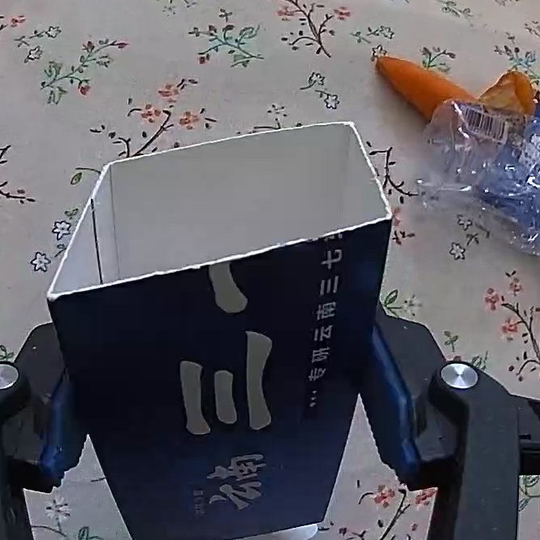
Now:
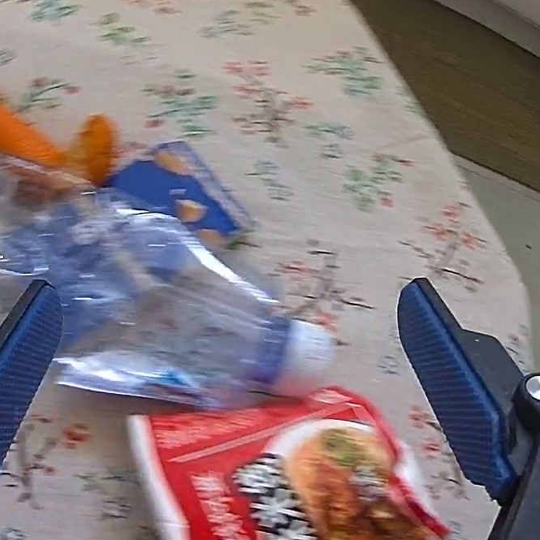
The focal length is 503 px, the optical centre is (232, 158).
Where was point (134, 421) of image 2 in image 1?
out of view
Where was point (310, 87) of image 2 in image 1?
out of view
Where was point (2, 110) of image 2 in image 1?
[431, 76]
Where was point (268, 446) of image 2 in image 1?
out of view
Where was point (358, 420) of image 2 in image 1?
out of view
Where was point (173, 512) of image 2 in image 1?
out of view
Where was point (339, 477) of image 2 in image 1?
out of view
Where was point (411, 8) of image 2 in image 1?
out of view
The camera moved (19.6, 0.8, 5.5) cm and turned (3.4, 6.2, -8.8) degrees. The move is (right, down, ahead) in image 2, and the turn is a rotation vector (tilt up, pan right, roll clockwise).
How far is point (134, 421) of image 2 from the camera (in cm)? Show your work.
In image 1: out of view, so can't triangulate
Depth by eye ≈ 16.5 cm
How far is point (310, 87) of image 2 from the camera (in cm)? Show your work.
In image 1: out of view, so can't triangulate
Depth by eye ≈ 30.6 cm
